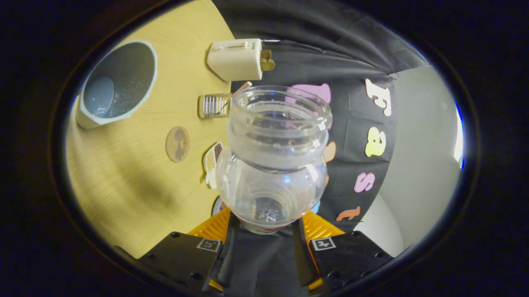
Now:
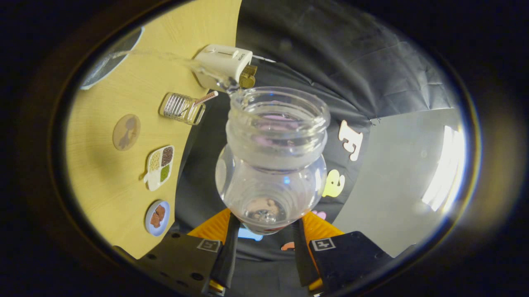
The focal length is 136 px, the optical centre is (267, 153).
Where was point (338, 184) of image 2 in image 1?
[380, 141]
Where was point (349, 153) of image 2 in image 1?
[382, 109]
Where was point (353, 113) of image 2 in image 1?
[372, 71]
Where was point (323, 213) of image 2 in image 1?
[372, 175]
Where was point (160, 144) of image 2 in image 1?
[210, 144]
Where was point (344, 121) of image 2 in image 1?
[367, 79]
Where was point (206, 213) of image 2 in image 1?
hidden
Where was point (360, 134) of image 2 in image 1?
[386, 89]
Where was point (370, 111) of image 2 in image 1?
[386, 67]
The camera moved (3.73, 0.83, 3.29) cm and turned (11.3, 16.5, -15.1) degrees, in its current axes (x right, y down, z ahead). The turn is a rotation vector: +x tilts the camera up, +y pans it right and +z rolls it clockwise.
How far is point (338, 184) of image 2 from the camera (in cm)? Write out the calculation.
Match in image 1: (380, 141)
Lens distortion: too large to triangulate
Estimated depth: about 95.7 cm
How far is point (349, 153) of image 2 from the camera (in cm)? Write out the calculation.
Match in image 1: (382, 109)
Lens distortion: too large to triangulate
Estimated depth: about 97.1 cm
